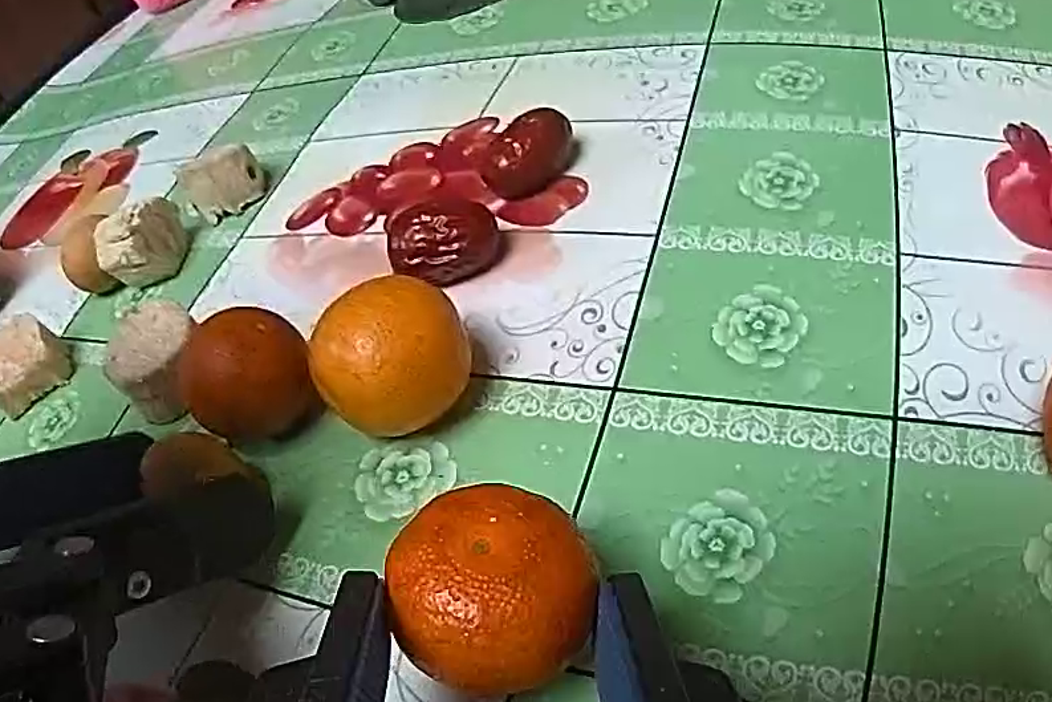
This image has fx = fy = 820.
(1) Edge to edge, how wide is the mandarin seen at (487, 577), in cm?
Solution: 3.1 cm
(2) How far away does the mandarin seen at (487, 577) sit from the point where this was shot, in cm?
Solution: 11.2 cm
